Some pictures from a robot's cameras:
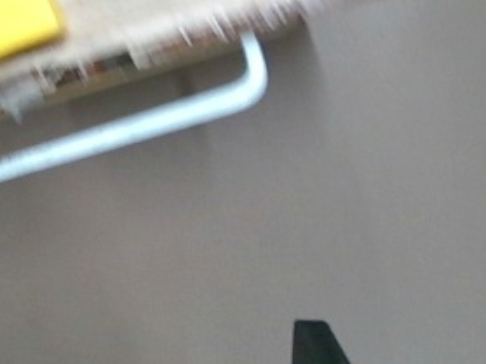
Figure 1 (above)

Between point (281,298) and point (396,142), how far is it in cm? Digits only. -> 13.8
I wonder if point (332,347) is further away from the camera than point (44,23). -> no
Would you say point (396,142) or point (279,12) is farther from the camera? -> point (396,142)
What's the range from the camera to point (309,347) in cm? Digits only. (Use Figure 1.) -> 14.1
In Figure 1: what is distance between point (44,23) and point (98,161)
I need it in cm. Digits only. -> 18.3
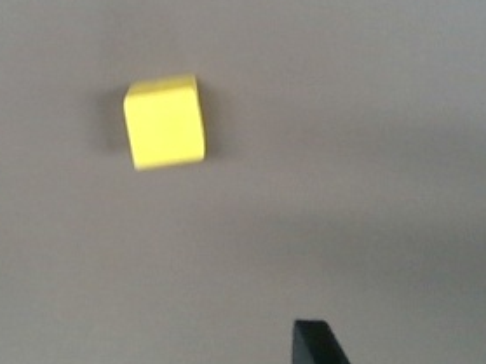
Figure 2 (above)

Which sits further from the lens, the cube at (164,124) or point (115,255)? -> point (115,255)
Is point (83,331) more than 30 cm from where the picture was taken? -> yes
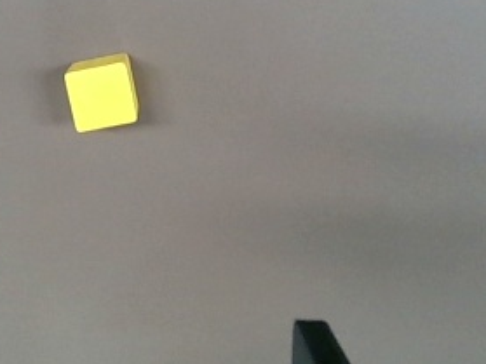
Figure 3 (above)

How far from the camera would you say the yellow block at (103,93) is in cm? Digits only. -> 51.1
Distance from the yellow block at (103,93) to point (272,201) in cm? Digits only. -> 18.9
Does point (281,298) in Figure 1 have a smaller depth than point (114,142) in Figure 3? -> yes
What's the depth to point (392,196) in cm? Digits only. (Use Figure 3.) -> 62.7
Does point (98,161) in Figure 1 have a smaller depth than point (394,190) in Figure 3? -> yes
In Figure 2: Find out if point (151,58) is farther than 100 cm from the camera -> no
